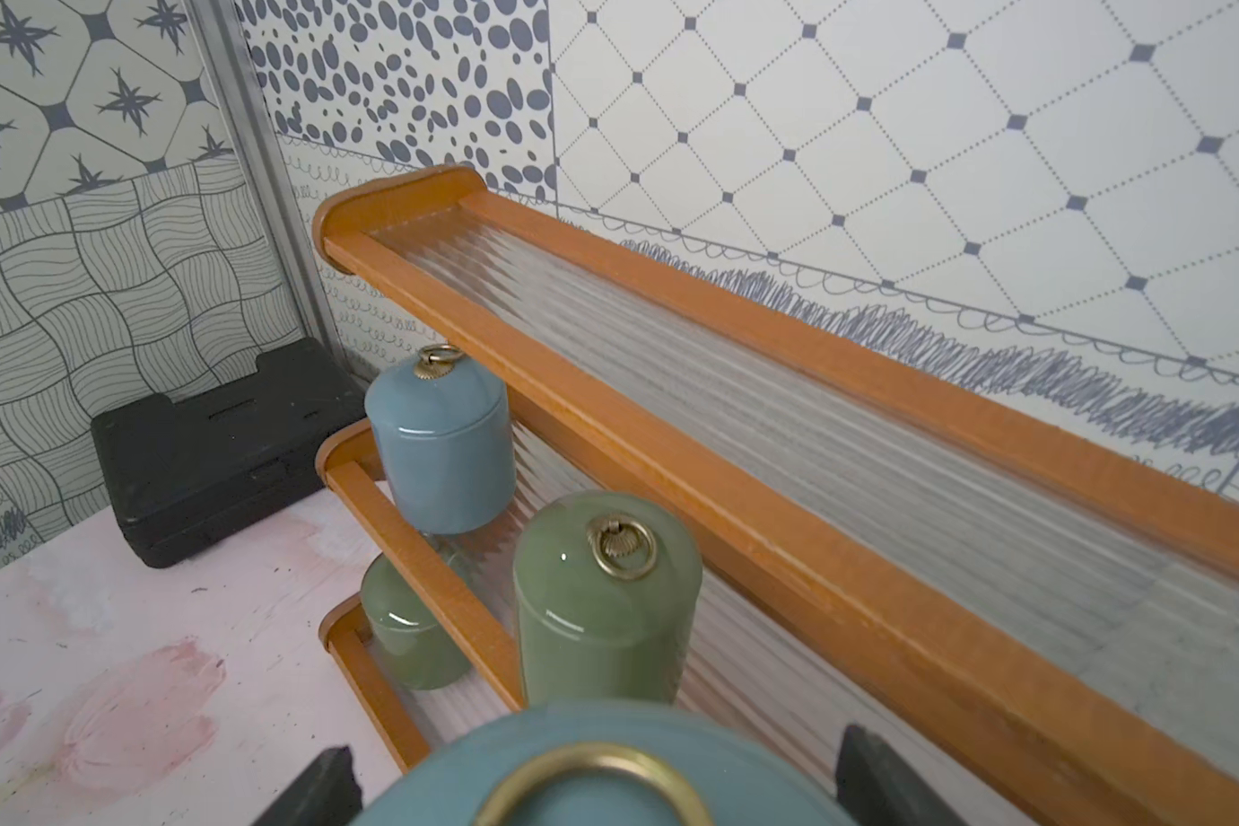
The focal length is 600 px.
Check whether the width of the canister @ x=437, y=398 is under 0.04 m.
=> no
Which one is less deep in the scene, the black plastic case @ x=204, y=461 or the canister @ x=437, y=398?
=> the canister
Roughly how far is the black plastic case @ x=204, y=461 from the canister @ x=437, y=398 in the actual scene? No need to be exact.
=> 36 cm
